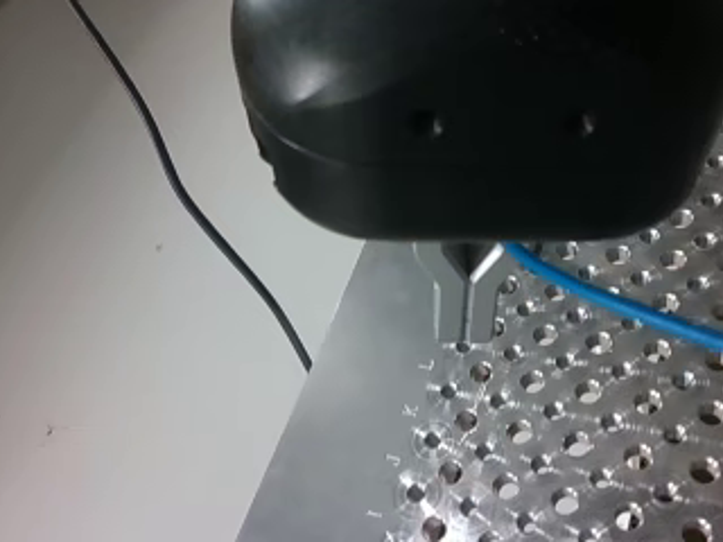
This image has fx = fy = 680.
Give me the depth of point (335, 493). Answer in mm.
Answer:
250mm
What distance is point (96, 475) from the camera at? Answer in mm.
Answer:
1128mm
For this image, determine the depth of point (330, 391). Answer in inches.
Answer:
10.9in
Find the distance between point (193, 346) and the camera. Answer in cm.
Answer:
121.2cm
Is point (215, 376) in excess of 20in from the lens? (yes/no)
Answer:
Yes
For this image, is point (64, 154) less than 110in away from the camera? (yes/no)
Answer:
Yes
